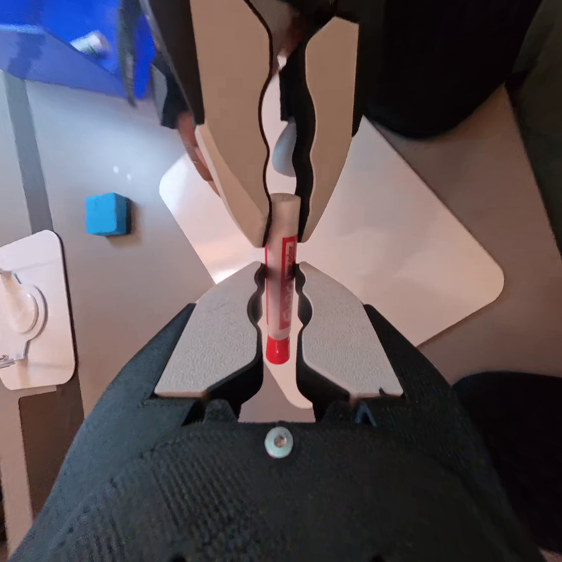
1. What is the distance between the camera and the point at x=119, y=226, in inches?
11.9 inches
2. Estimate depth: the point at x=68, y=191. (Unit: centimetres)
34.8 centimetres
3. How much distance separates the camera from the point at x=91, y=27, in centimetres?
33.5 centimetres
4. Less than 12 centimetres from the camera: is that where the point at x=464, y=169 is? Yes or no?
no
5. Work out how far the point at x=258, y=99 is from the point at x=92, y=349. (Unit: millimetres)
388 millimetres
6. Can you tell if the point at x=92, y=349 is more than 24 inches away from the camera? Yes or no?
no
